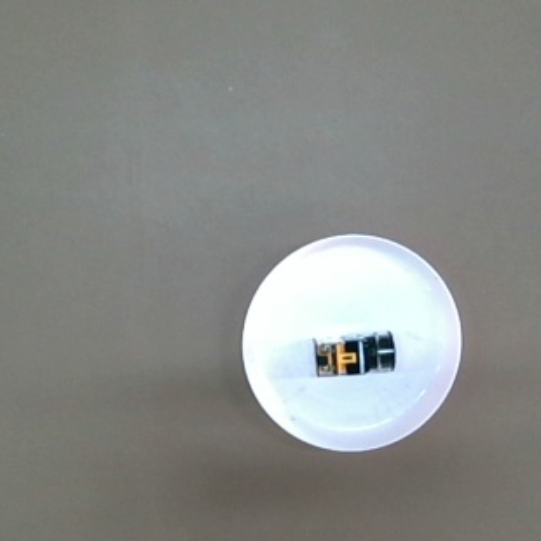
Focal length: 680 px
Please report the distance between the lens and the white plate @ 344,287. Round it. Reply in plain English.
Looking through the camera, the white plate @ 344,287 is about 0.58 meters away.
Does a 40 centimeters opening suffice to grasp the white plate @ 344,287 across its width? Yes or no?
yes
